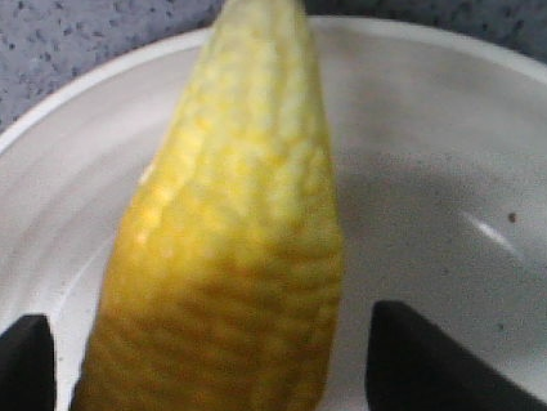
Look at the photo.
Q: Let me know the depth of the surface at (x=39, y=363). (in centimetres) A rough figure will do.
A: approx. 10 cm
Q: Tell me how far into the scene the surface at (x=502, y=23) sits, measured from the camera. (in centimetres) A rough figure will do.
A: approx. 14 cm
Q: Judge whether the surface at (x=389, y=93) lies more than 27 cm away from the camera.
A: no
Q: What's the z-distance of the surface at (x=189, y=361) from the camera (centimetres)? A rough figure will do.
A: approx. 10 cm
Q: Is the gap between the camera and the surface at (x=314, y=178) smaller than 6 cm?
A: no
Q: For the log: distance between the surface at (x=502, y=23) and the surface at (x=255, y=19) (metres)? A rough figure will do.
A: approx. 0.06 m
